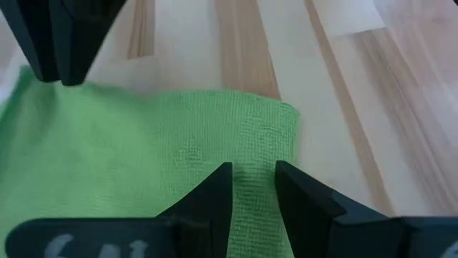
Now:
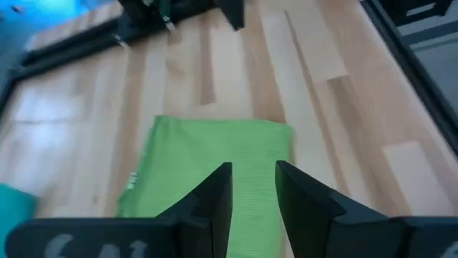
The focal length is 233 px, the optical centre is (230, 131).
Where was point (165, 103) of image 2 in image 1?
hidden
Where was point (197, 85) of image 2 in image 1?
[127, 27]
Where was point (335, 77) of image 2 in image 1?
[366, 30]
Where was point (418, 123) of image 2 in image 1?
out of view
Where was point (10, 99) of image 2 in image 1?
out of view
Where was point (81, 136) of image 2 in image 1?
out of view
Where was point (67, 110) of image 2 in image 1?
out of view
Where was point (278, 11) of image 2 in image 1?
out of view
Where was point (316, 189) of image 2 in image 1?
on the gripper
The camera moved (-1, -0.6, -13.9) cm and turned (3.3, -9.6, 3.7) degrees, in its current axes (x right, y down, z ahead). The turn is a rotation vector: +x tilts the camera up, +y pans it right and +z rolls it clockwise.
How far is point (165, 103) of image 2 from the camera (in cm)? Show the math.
In image 1: hidden, so can't triangulate
Estimated depth ≈ 37.2 cm
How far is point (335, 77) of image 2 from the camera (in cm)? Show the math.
In image 1: (366, 30)
Lens distortion: small
Without the rotation = (366, 30) rotated by (-3.3, 9.6, -3.7) degrees = (413, 24)
Parallax in x = 413 - 335 = 78 px
Pixels from centre = 413 - 230 = 183 px
Depth = (focal length · move right - pixels from centre · move ahead) / parallax = (233 · (-1) - 183 · (-13.9)) / 78 = (-233 - (-2543.7)) / 78 = 2310.7 / 78 = 29.6 cm
